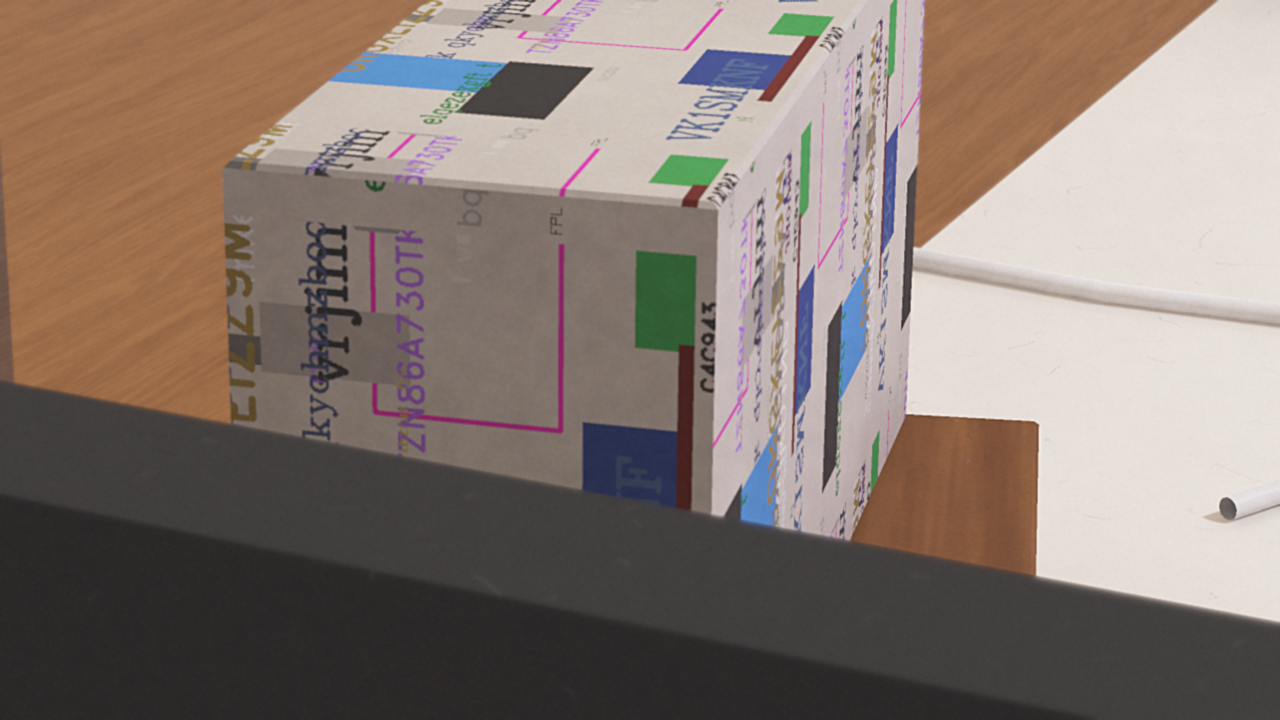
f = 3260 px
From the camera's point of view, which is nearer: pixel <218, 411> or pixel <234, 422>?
pixel <234, 422>

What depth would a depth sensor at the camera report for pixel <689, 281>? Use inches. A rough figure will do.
approx. 16 in

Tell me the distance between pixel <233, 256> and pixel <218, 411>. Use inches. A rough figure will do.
approx. 86 in

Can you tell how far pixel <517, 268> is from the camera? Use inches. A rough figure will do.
approx. 16 in

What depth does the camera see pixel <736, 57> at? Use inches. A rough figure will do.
approx. 19 in

